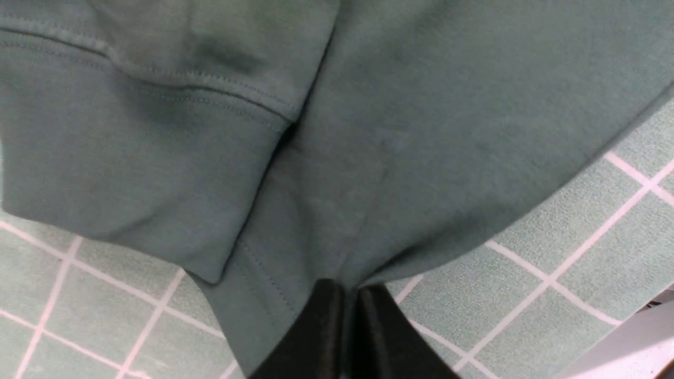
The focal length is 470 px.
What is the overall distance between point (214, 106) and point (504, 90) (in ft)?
0.314

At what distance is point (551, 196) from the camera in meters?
0.163

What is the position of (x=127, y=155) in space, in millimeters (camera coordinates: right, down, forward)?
(-71, -14, 161)

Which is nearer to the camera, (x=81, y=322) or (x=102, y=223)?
(x=102, y=223)

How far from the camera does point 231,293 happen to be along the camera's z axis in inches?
7.27

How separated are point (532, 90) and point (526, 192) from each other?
0.112 ft

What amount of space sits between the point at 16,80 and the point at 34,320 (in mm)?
104

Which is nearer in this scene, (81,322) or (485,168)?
(485,168)

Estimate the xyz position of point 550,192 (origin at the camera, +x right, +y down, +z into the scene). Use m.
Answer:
(0.072, -0.001, 0.162)

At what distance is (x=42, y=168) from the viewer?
0.162 m

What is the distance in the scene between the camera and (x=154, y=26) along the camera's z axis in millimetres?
143

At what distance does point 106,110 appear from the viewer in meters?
0.156

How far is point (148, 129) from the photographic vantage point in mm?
159

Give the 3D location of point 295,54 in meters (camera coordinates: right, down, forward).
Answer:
(-0.014, -0.044, 0.150)

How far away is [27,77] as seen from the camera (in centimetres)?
15.1

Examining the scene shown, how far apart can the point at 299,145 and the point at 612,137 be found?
0.338ft

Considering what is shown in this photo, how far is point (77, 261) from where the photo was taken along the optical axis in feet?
0.606

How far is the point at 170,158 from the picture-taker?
0.162 meters

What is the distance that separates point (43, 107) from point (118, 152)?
0.088 feet

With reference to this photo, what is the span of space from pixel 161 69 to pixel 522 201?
0.125 m
